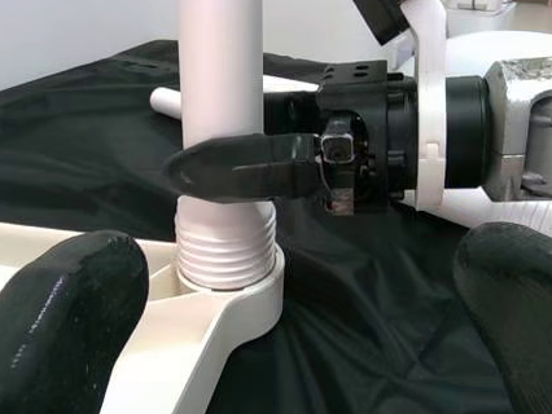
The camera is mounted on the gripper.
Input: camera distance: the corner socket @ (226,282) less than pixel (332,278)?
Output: Yes.
